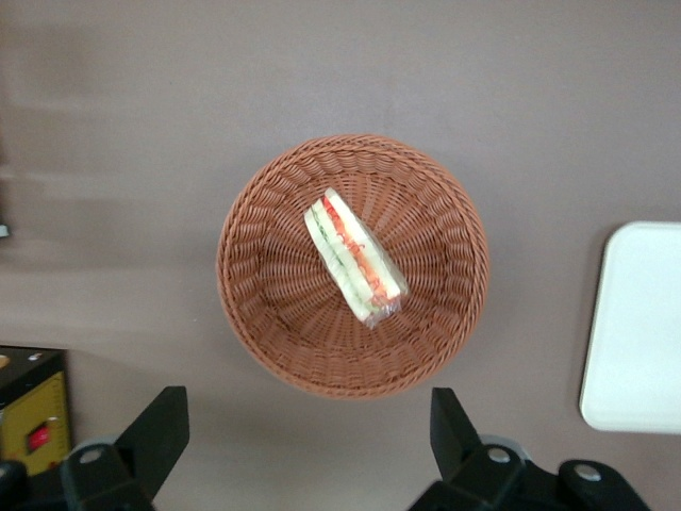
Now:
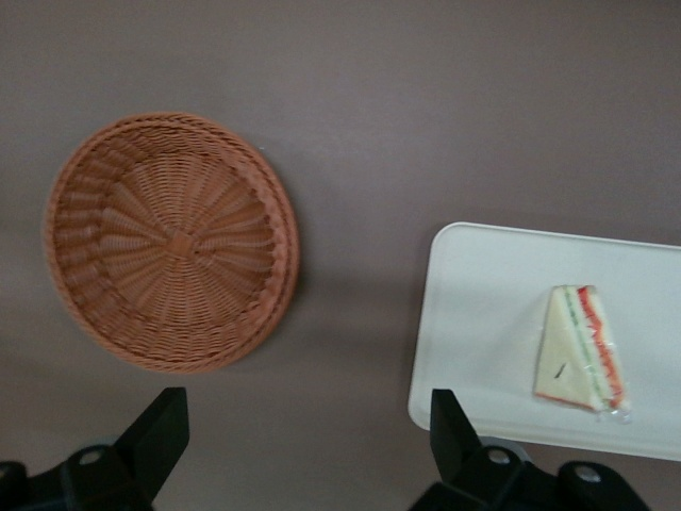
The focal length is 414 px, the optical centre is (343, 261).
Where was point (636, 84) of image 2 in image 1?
out of view
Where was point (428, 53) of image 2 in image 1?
[603, 49]
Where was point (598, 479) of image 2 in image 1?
on the gripper
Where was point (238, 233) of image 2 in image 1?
[409, 252]
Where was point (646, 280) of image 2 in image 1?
out of view
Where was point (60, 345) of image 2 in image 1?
[218, 377]
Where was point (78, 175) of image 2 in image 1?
[250, 206]
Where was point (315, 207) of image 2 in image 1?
[484, 218]
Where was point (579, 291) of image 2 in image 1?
out of view
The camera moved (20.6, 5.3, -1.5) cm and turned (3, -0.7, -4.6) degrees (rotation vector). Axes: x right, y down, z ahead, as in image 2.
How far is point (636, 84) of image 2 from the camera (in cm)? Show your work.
Match in image 1: out of view, so can't triangulate
Depth by eye ≈ 45.7 cm
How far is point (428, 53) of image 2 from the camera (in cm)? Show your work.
Match in image 1: (603, 49)
Lens distortion: small
Without the rotation = (603, 49) rotated by (-3, 0.7, 4.6) degrees = (619, 95)
Shift in x = 619 - 428 = 191 px
Pixels from centre = 619 - 343 = 276 px
Depth = (focal length × move right - pixels from centre × move ahead) / shift = (414 × 20.6 - 276 × (-1.5)) / 191 = (8528.4 - (-414)) / 191 = 8942.4 / 191 = 46.8 cm
